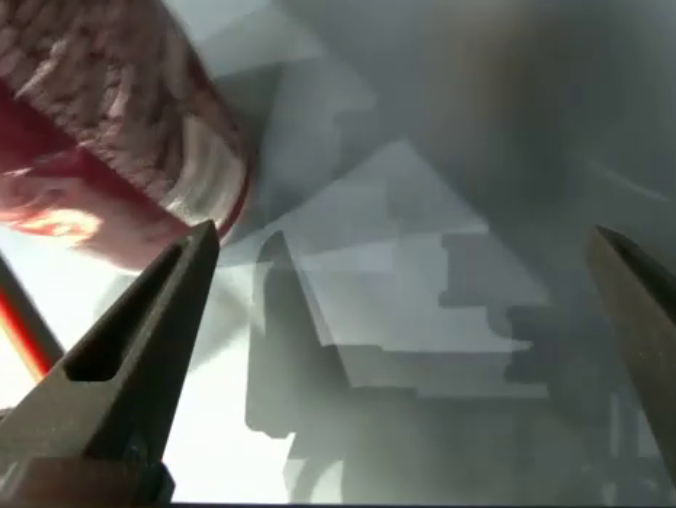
A string stretched from the point at [556, 431] to the point at [349, 86] would measure 15 cm.
Measured from the camera, the point at [493, 489] is 15 cm away.
The z-distance from the camera to the point at [349, 86] is 19 cm.
Of the point at [486, 12] and the point at [556, 431], the one in front from the camera's view is the point at [556, 431].
The estimated distance from the point at [518, 287] to the point at [292, 310] is 8 cm.
The estimated distance from the point at [86, 379] to the point at [486, 12] is 19 cm.
